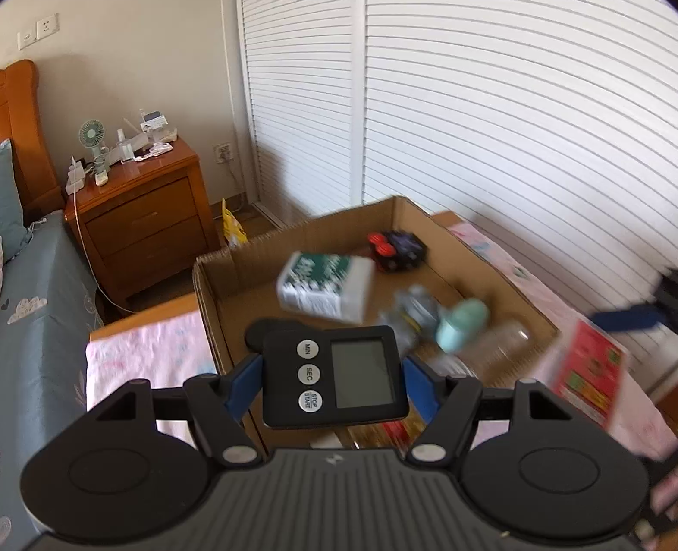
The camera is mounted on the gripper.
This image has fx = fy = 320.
(1) Pixel (342, 204) and the timer at (336, 377): which one is nearer to the camera?
Solution: The timer at (336, 377) is closer.
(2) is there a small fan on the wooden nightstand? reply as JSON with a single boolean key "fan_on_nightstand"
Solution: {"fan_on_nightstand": true}
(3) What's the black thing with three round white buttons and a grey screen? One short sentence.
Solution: It's a digital timer.
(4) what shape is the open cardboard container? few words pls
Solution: rectangular, open-topped
(5) If I drew a straight line from pixel (582, 205) to pixel (327, 57), how long would it be?
Solution: I get 67.6 centimetres.
(6) Which sits further from the lens, pixel (218, 273) or pixel (146, 228)?
Solution: I'd go with pixel (146, 228).
